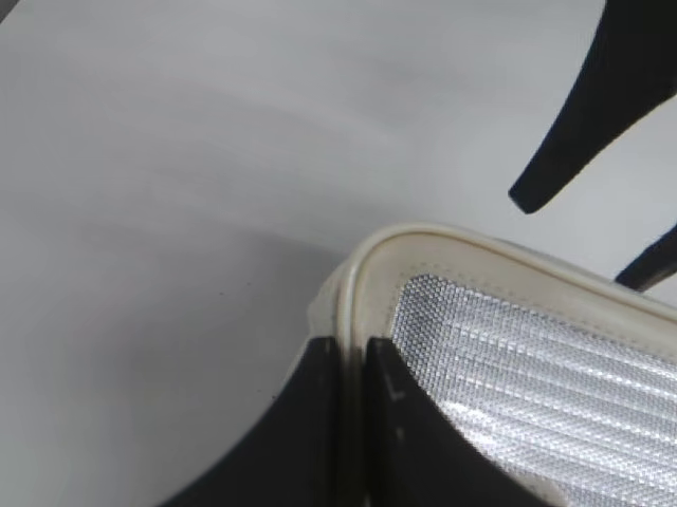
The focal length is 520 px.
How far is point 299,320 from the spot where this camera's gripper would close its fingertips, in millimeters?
163

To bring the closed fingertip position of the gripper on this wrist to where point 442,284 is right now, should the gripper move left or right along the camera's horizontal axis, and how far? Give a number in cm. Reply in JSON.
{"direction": "right", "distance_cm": 2.9}

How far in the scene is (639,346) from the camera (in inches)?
7.02

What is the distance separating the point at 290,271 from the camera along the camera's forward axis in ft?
0.961

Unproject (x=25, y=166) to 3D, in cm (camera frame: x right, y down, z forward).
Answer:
(-17.8, -4.0, 30.0)

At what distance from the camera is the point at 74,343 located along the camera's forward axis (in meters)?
0.262

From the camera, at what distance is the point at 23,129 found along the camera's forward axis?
309mm

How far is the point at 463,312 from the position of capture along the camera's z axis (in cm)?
16.2

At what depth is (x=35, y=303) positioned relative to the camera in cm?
26.8

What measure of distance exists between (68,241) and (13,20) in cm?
16.7

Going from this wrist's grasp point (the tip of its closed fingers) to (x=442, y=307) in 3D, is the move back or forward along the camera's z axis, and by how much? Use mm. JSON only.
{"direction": "forward", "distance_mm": 40}

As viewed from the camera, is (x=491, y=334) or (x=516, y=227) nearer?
(x=491, y=334)

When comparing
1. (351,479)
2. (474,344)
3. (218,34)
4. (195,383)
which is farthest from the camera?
(218,34)

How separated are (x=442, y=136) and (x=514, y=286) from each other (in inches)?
7.61

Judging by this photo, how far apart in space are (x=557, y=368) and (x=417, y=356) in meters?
0.049

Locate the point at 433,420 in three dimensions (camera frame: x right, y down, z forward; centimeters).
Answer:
(1.5, 3.0, 8.3)

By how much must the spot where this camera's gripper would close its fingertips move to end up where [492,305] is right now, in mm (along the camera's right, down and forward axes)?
(46, -13, 45)

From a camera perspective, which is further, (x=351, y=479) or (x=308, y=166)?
(x=308, y=166)

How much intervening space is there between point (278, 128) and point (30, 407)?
7.98 inches

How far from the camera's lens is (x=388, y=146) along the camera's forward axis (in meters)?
0.335

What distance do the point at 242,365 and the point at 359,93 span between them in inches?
7.60

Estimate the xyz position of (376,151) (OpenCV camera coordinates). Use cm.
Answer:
(2.4, -5.4, 33.3)

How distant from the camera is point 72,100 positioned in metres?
0.323

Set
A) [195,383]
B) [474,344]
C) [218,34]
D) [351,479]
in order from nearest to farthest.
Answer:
[351,479] < [474,344] < [195,383] < [218,34]

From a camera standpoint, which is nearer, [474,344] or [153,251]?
[474,344]

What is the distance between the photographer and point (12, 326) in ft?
0.856

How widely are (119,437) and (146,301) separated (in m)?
0.067
